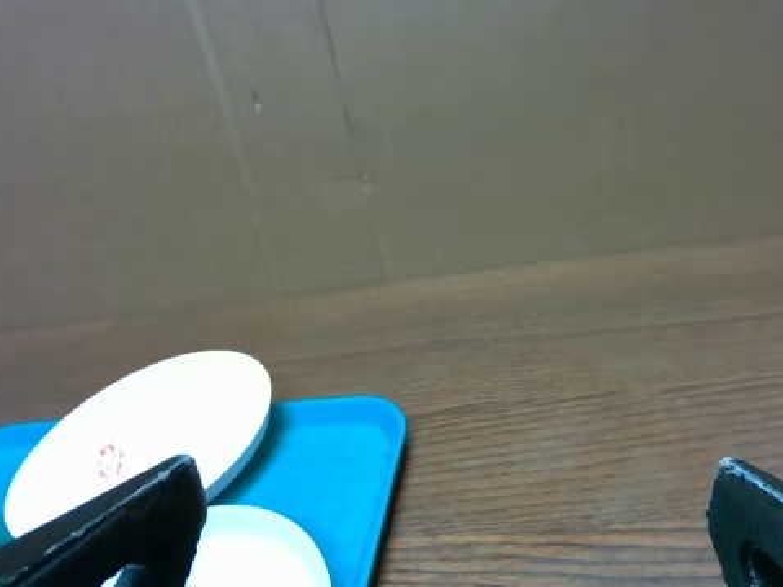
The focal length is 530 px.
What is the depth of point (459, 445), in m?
0.370
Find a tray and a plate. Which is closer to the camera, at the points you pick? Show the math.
Tray: pixel (318, 475), depth ~ 36.3 cm
Plate: pixel (188, 408), depth ~ 43.9 cm
Depths: 36.3 < 43.9
Closer to the camera: tray
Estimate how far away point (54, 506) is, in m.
0.363
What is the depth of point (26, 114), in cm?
60.9
